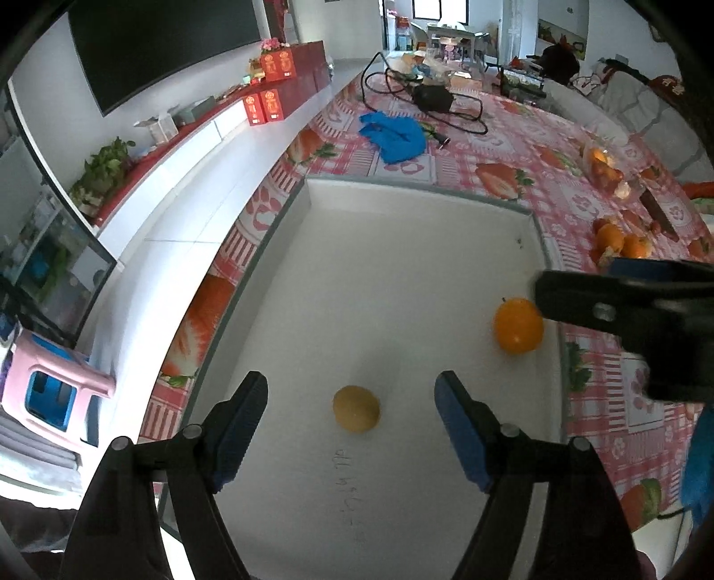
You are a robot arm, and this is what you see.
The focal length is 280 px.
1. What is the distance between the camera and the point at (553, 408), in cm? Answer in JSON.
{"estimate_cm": 11.9}
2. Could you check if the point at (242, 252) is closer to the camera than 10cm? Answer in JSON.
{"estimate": false}
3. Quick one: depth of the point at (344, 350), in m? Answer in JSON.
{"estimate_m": 0.173}
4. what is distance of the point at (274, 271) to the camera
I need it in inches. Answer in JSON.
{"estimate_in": 8.1}
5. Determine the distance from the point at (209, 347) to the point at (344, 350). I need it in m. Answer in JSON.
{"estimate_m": 0.084}
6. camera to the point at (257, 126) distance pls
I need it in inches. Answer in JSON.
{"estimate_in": 67.4}
